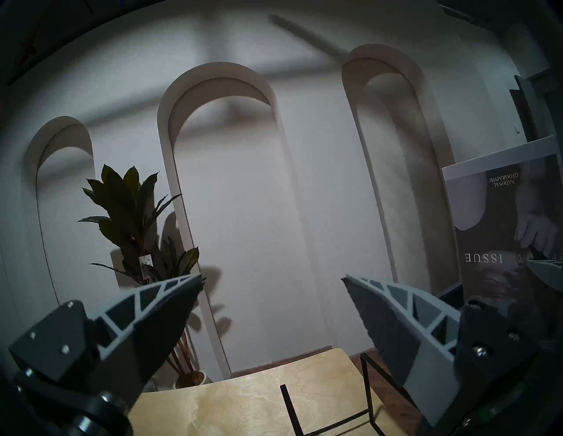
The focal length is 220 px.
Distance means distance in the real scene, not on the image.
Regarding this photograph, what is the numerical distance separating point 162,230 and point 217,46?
132.5 cm

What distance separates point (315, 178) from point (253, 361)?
142.3 cm

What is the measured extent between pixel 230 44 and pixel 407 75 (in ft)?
4.96

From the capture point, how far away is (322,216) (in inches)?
54.98

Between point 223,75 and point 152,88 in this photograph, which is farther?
point 223,75

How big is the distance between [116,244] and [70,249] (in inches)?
33.13

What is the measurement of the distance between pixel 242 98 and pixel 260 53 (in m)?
0.34

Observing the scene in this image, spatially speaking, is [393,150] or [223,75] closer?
[223,75]

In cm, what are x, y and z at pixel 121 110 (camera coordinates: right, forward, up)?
(-105.7, 127.2, 72.2)

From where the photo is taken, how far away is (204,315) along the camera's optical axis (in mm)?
1356

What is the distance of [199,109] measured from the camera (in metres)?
1.51

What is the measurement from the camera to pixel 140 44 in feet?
4.24

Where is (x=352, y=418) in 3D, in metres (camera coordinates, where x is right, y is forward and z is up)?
(0.103, 0.242, -0.277)

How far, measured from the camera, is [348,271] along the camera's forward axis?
1.41m

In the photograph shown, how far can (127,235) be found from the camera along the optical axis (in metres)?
1.09

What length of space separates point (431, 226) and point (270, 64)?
5.827ft

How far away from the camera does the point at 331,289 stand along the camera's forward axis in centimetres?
139.5

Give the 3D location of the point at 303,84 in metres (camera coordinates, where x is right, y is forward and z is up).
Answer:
(0.179, 1.401, 0.910)

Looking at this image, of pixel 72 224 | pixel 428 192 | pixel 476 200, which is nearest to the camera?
pixel 476 200

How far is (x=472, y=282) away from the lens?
0.27 metres

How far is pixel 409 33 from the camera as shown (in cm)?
151.3

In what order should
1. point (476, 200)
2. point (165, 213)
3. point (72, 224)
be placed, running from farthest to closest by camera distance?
point (72, 224)
point (165, 213)
point (476, 200)
